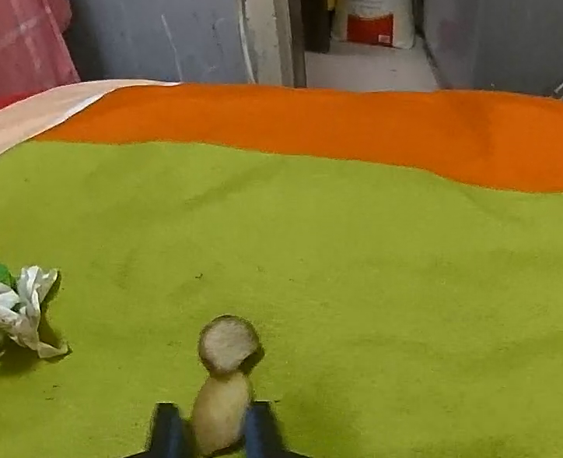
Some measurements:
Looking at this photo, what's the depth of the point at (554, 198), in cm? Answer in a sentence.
As far as I can tell, the point at (554, 198) is 15.1 centimeters from the camera.
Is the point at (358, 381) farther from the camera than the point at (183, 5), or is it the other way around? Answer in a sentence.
Between the point at (358, 381) and the point at (183, 5), the more distant from the lens is the point at (183, 5).
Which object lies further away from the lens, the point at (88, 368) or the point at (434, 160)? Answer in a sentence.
Of the two, the point at (88, 368) and the point at (434, 160), the farther is the point at (434, 160).
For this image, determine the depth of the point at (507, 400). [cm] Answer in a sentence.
From where the picture was taken, the point at (507, 400) is about 10.4 centimeters away.
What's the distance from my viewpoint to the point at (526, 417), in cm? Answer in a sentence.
In camera coordinates, the point at (526, 417) has a depth of 10.0 centimeters.
